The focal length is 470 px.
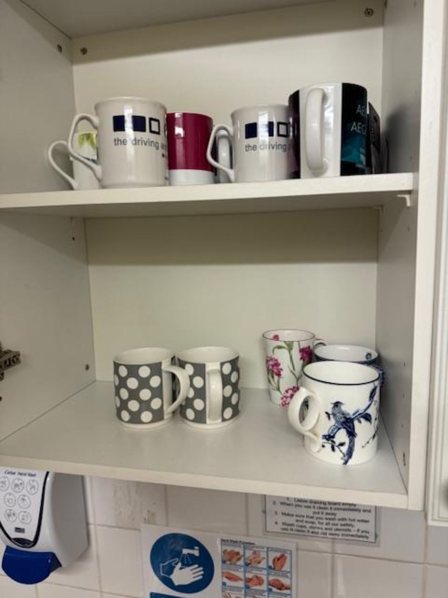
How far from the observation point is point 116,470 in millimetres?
541

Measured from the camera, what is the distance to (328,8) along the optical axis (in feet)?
2.14

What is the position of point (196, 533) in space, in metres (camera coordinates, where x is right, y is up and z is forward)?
(-0.05, -0.40, 0.80)

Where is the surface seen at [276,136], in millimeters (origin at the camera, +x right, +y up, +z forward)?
(59, 183, 531)

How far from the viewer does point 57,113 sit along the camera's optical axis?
0.71 meters

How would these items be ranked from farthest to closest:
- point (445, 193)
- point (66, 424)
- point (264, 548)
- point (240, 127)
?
point (264, 548) → point (66, 424) → point (240, 127) → point (445, 193)

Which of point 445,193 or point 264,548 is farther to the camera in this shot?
point 264,548

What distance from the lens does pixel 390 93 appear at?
58 centimetres

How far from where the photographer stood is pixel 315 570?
29.9 inches

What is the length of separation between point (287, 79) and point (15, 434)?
24.3 inches

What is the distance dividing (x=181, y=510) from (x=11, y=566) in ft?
0.91

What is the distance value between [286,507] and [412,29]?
67 cm

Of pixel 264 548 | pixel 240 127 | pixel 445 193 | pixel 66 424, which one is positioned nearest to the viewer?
pixel 445 193

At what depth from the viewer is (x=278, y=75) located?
0.68 meters

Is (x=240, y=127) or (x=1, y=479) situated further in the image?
(x=1, y=479)

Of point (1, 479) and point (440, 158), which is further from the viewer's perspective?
point (1, 479)

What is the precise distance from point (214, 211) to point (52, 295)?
0.27 meters

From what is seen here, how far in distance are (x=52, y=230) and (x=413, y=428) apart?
55 centimetres

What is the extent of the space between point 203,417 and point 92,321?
0.97ft

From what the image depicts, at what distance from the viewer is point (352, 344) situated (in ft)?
2.30

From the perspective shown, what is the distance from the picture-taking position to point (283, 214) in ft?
2.33

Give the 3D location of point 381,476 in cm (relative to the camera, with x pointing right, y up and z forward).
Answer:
(17, -19, 50)

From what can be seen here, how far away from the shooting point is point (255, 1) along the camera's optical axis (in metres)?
0.64
